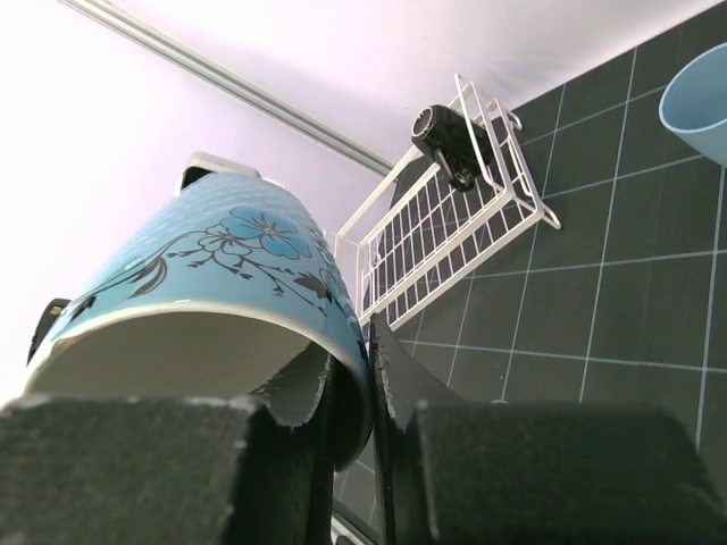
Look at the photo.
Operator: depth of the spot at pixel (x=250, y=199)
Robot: 13.9 centimetres
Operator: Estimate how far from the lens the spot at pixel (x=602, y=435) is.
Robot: 3.3 centimetres
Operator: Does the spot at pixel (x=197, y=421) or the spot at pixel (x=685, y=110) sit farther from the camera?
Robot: The spot at pixel (x=685, y=110)
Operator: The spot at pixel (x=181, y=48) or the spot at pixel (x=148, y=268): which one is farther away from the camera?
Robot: The spot at pixel (x=181, y=48)
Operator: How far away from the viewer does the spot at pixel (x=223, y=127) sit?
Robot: 88.4 centimetres
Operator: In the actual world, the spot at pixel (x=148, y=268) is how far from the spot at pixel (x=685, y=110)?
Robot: 45.5 centimetres
